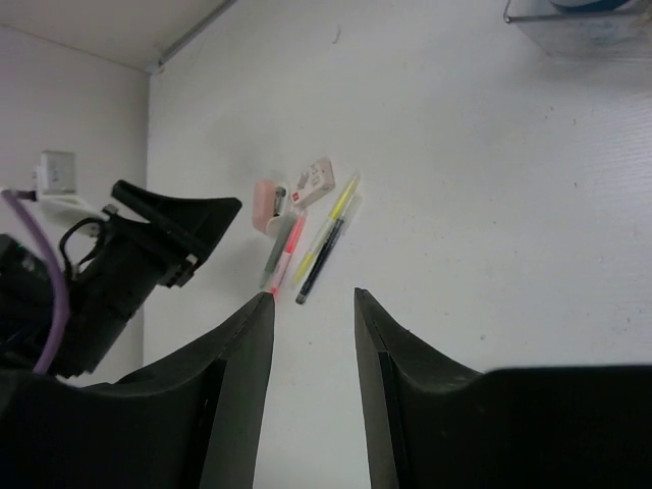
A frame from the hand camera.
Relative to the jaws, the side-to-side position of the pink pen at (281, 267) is 49 mm to the left.
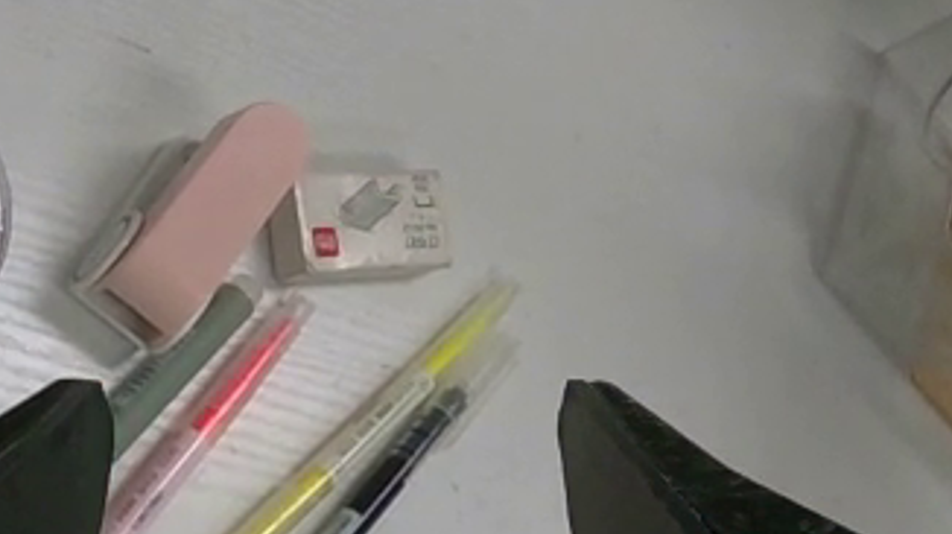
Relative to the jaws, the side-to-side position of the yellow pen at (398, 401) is 13 mm to the right.
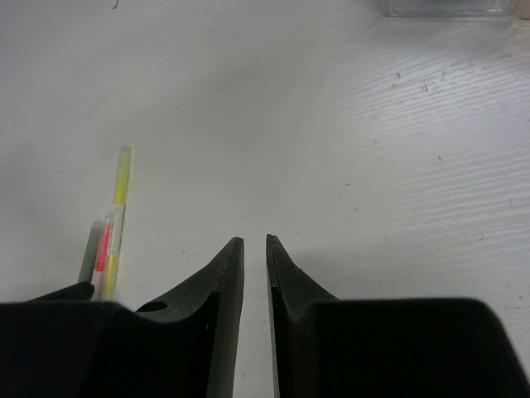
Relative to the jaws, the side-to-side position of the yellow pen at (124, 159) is 122 mm to the left.
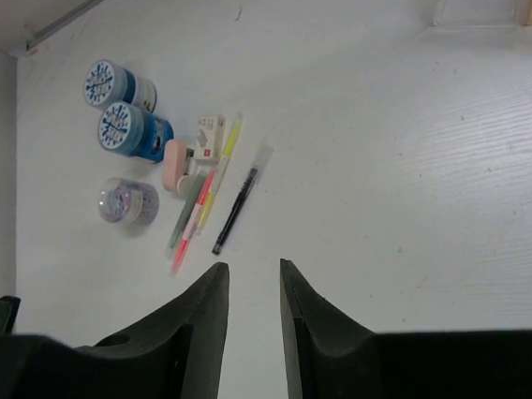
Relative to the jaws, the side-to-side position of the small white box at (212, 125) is 59 mm to the left.
